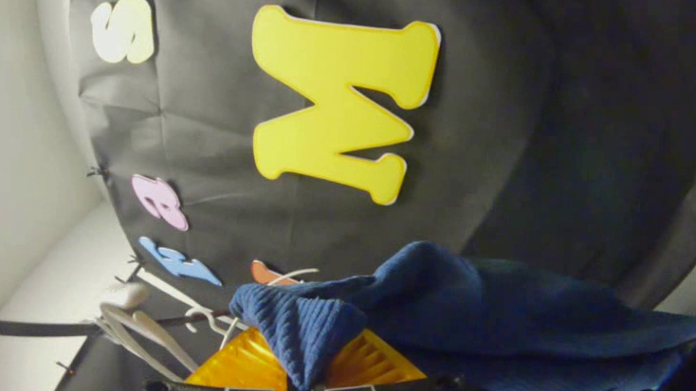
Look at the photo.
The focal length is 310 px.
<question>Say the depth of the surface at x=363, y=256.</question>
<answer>Roughly 61.0 centimetres.</answer>
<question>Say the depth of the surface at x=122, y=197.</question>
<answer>Roughly 86.4 centimetres.</answer>
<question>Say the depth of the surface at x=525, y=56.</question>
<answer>Roughly 31.9 centimetres.</answer>
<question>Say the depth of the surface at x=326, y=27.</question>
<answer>Roughly 37.8 centimetres.</answer>
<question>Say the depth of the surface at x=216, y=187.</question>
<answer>Roughly 65.1 centimetres.</answer>
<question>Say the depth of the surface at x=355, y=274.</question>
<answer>Roughly 64.5 centimetres.</answer>
